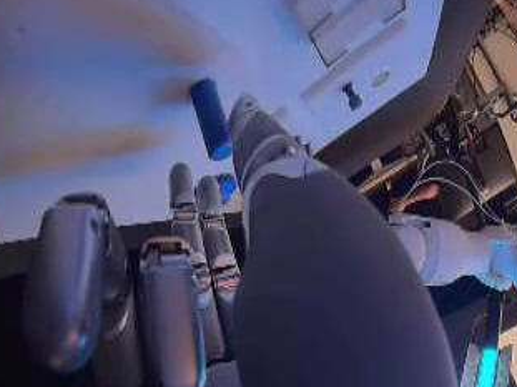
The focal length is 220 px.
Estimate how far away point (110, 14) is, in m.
0.066
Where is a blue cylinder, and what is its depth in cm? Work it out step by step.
Location: (205, 98)
Edge pixels: (200, 80), (223, 158)
Span in the image = √((223 − 200)² + (158 − 80)²) = 81 px
True span ≈ 4.3 cm
Depth = focal length × true span / span in the image = 220 × 4.3 / 81 = 11.7 cm
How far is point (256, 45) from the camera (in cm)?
12.3
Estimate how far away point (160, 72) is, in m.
0.108
